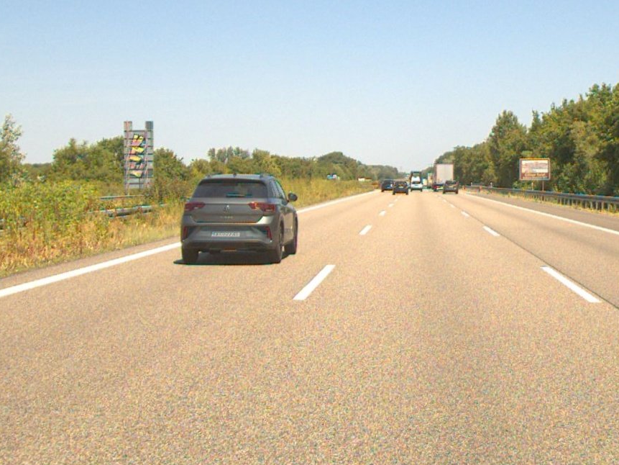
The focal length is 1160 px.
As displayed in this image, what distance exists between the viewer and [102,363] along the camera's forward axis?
32.5ft

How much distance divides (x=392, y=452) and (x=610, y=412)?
5.91 ft

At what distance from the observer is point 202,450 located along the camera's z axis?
672 centimetres

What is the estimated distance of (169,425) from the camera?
7397 mm

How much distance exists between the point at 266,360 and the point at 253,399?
1.94 meters

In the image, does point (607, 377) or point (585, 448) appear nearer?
point (585, 448)

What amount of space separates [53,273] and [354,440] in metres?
12.6

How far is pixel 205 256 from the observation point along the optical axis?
18.8 meters

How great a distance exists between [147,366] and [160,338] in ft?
5.24

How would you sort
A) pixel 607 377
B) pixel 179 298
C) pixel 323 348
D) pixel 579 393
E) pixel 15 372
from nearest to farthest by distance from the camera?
pixel 579 393
pixel 607 377
pixel 15 372
pixel 323 348
pixel 179 298

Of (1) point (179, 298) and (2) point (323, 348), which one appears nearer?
(2) point (323, 348)

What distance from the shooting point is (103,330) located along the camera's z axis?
12.0 m

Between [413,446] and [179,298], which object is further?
[179,298]

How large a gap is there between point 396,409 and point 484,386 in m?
1.06

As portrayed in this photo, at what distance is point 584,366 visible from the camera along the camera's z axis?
30.7ft

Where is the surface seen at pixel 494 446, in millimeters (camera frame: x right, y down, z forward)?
(1067, 1175, 6669)

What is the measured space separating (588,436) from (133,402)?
3118mm

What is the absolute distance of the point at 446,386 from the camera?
8.54 m

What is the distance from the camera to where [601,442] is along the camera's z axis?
22.1 feet

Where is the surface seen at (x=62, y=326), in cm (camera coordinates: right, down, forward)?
(-252, 91, 1237)

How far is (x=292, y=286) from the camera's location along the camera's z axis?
648 inches

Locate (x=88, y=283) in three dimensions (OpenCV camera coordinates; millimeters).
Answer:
(-3175, 693, 17367)

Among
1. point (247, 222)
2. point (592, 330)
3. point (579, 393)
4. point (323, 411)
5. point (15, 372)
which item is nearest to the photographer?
point (323, 411)
